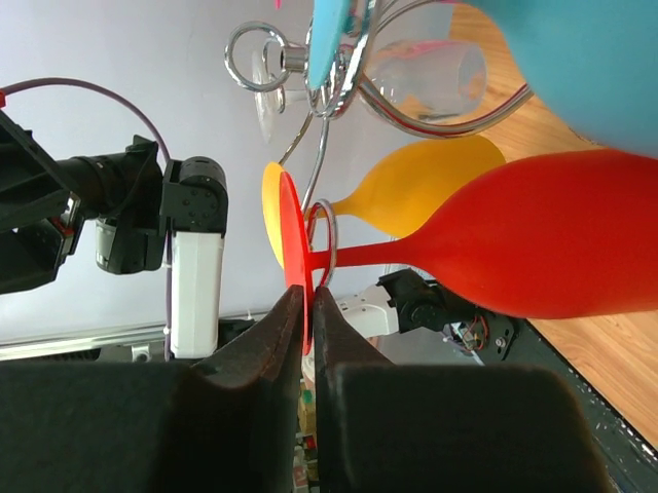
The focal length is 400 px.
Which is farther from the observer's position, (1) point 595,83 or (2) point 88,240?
(2) point 88,240

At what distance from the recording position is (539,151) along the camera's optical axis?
1.586 ft

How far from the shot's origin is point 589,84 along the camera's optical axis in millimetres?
125

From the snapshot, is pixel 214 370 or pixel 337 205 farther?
pixel 337 205

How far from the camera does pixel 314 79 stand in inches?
4.79

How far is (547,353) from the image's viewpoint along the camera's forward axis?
49.3 cm

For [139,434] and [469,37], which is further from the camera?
[469,37]

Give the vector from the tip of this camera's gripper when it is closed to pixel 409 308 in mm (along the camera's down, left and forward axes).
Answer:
(72, -124, 415)

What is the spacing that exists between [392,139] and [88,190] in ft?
1.915

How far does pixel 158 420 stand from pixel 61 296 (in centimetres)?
90.7

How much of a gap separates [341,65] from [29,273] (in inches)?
12.95

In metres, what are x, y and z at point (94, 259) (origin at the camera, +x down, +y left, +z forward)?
(0.030, 0.443, 0.758)

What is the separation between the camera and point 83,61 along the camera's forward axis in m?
0.589

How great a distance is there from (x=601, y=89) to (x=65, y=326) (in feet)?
3.149

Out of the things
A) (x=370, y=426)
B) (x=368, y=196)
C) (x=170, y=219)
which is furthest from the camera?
(x=170, y=219)

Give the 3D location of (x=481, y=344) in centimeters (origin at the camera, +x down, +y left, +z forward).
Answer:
(15.4, -23.8, 61.0)

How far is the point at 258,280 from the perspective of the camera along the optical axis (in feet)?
2.908

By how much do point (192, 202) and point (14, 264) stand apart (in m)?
0.157

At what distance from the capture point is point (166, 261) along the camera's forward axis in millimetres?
448

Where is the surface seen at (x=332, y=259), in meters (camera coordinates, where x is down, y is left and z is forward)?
(0.006, -0.002, 0.147)

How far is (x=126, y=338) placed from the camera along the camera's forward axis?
0.854 metres

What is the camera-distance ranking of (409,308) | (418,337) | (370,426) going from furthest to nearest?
1. (418,337)
2. (409,308)
3. (370,426)

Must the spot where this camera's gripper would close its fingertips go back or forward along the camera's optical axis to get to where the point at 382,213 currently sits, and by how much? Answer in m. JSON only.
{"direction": "forward", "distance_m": 0.137}

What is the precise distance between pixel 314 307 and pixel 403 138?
0.726 metres

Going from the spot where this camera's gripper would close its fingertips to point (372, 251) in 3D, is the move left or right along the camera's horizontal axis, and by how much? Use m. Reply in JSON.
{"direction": "right", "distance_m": 0.024}

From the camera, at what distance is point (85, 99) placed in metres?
0.616

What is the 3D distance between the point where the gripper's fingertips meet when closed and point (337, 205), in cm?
14.9
